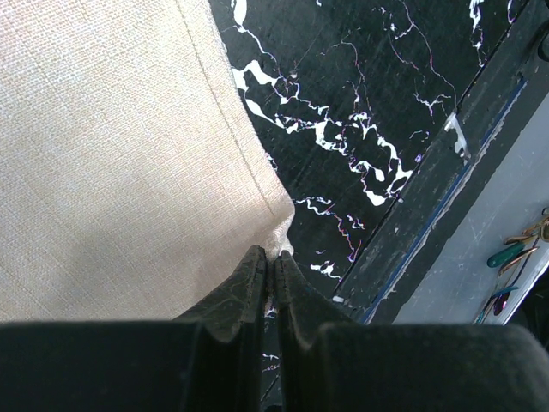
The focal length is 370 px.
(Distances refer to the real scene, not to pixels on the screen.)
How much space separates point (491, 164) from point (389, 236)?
0.471 feet

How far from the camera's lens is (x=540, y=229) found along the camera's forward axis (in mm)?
529

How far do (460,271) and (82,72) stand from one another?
43.8 cm

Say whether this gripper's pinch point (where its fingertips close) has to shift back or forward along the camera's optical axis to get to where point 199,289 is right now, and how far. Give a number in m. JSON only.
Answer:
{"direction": "forward", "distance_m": 0.037}

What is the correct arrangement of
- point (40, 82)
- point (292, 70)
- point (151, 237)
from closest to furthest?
point (40, 82) → point (151, 237) → point (292, 70)

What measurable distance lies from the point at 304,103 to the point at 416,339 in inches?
7.14

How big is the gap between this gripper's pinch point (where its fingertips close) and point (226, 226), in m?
0.039

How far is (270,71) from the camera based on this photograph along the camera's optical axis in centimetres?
18.0

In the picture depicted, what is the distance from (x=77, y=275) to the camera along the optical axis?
0.154 meters

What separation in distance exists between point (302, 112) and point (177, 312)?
0.405ft

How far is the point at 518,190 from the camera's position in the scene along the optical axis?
435mm

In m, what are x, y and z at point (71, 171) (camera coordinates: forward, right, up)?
(0.138, -0.076, 0.013)

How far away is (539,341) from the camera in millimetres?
841

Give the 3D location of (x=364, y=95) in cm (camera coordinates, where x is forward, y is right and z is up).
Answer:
(22.4, 5.5, 6.6)

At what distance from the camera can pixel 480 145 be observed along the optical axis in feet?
1.093

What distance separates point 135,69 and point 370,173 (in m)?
0.171

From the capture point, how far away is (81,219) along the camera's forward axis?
0.481ft

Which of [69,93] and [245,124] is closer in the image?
[69,93]

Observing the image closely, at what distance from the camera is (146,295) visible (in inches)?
6.84

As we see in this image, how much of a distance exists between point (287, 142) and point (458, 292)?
373 mm

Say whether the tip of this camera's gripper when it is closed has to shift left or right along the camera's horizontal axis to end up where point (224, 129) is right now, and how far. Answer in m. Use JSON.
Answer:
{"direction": "left", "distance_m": 0.020}

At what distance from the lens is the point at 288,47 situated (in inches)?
7.10

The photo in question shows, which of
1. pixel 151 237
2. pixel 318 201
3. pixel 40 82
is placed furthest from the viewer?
pixel 318 201

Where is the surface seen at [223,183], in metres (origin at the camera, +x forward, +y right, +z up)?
(0.172, -0.024, 0.010)

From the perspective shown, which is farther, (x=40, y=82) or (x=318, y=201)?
(x=318, y=201)

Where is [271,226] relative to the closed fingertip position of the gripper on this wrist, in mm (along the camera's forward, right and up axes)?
(44, 0, 9)

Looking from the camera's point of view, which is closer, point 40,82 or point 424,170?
point 40,82
